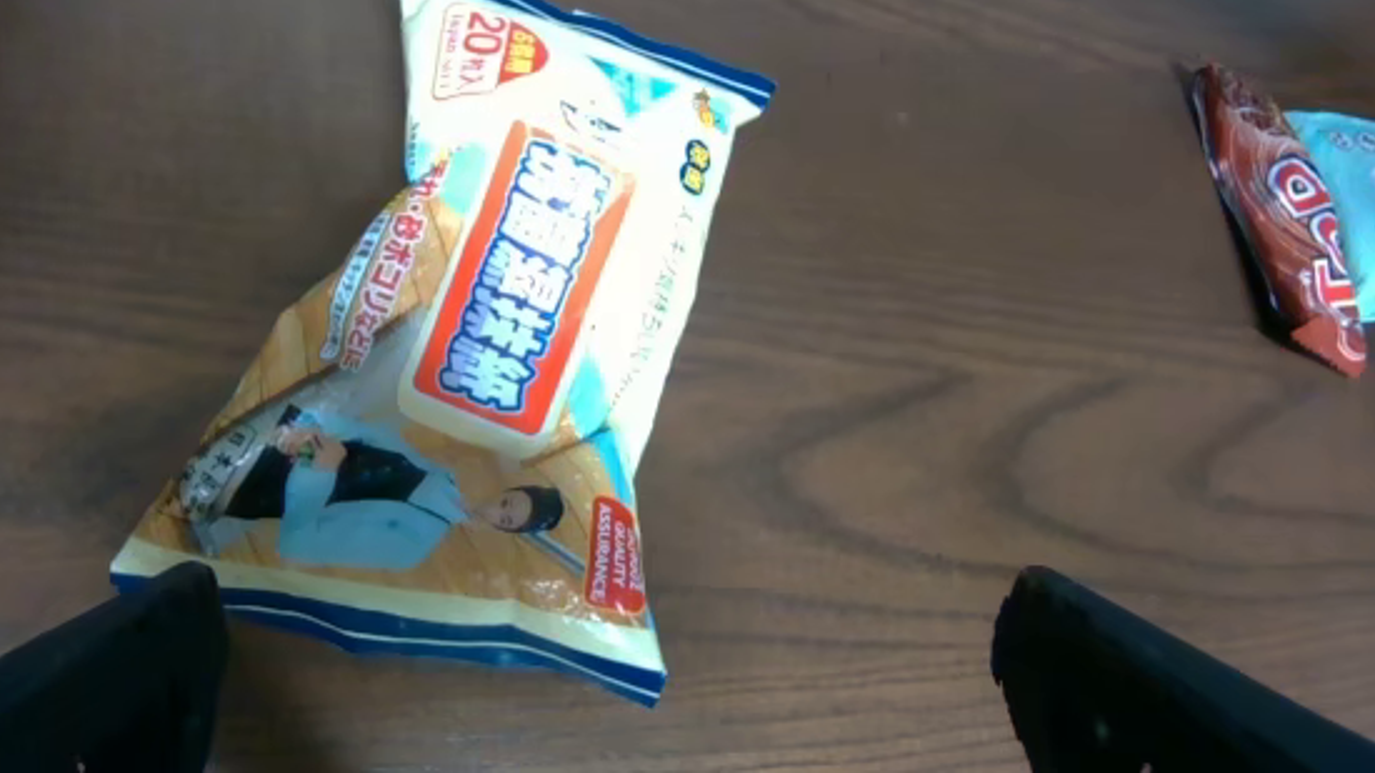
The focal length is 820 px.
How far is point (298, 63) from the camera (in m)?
0.29
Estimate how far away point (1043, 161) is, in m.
0.39
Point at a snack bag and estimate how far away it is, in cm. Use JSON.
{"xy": [396, 501], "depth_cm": 20.4}
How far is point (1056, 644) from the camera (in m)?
0.08
